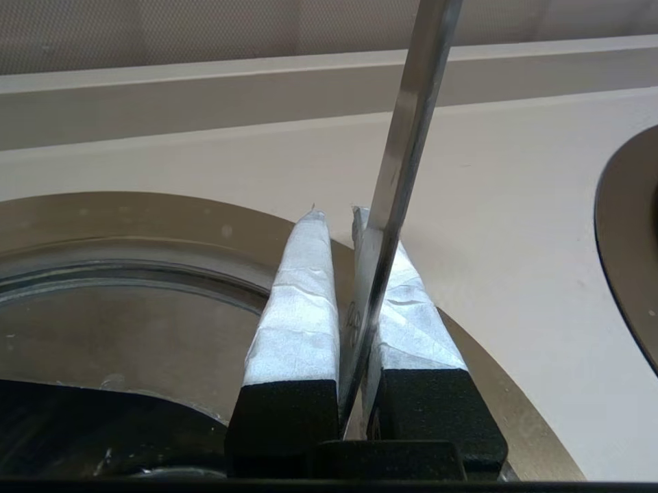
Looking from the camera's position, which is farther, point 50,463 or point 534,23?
point 534,23

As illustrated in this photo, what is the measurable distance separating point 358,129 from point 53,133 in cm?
15.3

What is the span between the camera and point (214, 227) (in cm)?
17.3

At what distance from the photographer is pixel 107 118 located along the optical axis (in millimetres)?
209

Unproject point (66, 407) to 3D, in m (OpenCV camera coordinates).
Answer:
(-0.079, 0.049, 0.128)

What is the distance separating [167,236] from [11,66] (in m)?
0.129

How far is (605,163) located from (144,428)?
0.813 feet

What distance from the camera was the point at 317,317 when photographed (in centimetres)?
9.3

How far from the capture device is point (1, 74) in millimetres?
205

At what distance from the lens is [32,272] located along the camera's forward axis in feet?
0.494

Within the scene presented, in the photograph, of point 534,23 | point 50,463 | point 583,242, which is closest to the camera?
point 50,463

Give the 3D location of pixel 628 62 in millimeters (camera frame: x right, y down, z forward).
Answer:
(183, -113, 285)

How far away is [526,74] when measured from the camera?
265 millimetres

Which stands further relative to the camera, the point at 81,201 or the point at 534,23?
the point at 534,23

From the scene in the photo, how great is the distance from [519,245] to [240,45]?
172mm

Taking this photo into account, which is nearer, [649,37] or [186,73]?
[186,73]

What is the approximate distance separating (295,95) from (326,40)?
0.043 metres

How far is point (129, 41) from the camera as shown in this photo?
0.217 metres

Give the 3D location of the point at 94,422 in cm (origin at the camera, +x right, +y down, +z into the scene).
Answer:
(-7.0, 5.2, 12.6)

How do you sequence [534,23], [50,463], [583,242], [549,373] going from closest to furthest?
[50,463]
[549,373]
[583,242]
[534,23]

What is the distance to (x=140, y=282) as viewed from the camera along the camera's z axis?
15.5 centimetres

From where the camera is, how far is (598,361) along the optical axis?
0.163m

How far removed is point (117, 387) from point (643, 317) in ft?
0.627
